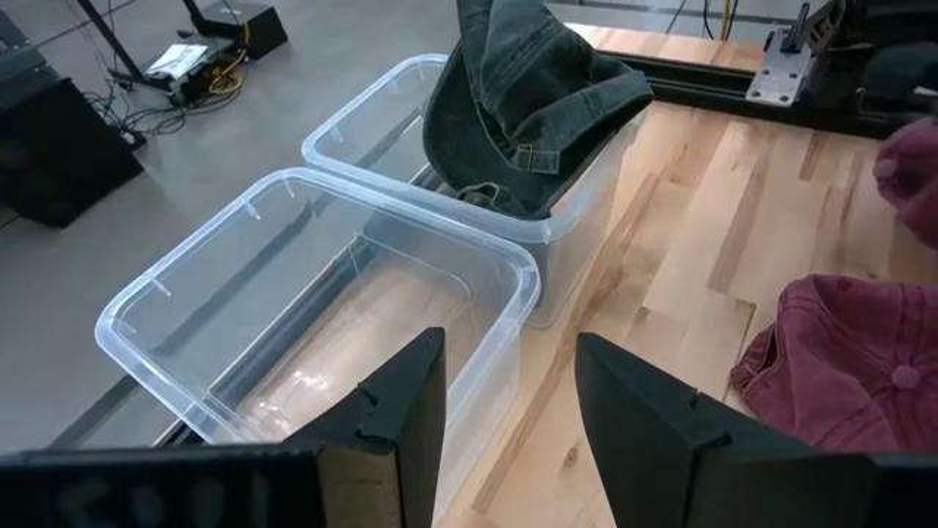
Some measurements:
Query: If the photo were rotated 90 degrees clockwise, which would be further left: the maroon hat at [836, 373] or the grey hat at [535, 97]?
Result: the maroon hat
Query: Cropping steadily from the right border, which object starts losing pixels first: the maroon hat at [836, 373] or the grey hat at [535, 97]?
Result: the maroon hat
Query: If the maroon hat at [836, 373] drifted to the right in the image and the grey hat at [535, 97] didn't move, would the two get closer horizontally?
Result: no
